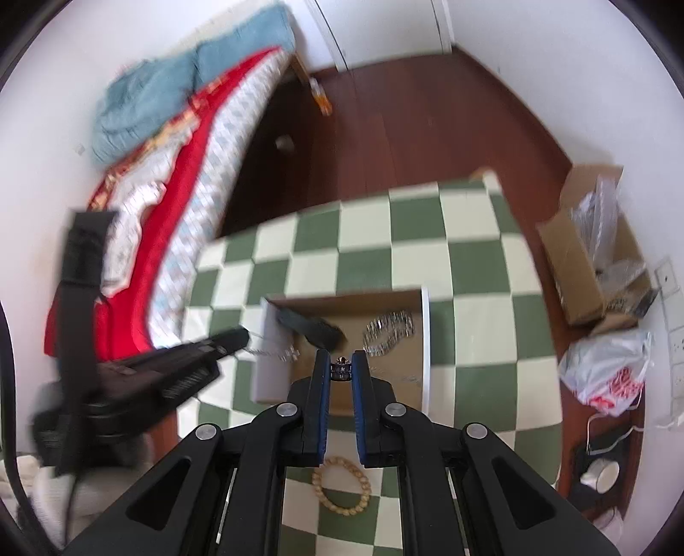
[INFO] the box @ (x=342, y=299) z-depth (m): 0.274
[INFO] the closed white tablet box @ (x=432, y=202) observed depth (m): can't see any closed white tablet box
